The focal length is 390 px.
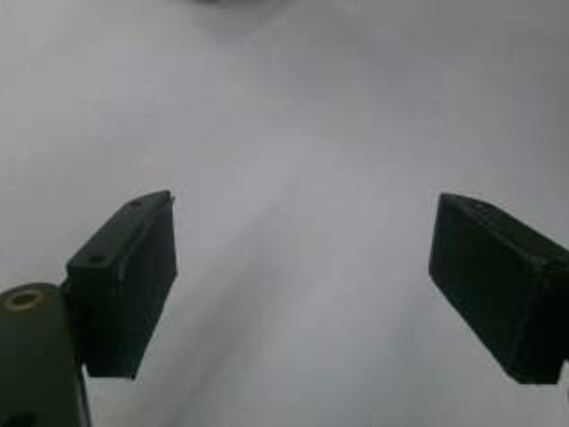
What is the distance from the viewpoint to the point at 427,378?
0.516 feet

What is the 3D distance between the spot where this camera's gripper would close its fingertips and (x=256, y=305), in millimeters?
59

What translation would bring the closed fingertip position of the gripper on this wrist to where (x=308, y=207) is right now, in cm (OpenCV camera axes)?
(0.7, -0.5, 7.2)

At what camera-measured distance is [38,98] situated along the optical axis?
18.1 cm

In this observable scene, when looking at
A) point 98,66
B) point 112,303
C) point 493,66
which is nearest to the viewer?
point 112,303

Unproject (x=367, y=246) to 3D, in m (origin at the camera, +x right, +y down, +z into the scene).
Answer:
(0.038, 0.015, 0.180)

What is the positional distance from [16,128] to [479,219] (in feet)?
0.626

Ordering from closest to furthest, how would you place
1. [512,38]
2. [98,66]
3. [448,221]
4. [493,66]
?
[448,221] < [98,66] < [493,66] < [512,38]

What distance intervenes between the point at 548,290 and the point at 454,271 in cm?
2.6

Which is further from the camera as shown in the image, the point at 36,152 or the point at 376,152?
the point at 376,152

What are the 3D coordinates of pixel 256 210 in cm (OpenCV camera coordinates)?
(-1.3, -0.1, 17.7)

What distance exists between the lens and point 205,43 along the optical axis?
223mm

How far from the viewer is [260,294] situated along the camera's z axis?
159mm

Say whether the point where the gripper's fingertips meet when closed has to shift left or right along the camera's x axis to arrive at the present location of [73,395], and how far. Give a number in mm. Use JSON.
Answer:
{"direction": "left", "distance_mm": 32}

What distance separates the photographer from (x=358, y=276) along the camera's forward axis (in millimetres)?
172

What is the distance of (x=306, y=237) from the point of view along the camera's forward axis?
17.6 cm

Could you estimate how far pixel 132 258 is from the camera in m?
0.074

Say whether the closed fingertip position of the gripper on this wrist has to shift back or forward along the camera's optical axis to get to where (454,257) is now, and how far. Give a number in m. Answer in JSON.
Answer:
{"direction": "back", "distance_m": 0.017}

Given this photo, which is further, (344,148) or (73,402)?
(344,148)

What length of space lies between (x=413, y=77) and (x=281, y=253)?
152 mm

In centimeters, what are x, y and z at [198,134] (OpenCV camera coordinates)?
(-4.3, -3.9, 19.1)

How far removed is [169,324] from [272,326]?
40mm

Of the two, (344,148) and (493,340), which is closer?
(493,340)

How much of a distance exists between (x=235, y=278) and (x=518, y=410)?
0.126 meters

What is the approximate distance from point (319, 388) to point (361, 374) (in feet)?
0.060

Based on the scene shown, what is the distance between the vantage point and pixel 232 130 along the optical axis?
196 millimetres

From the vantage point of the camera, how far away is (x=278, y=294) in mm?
160
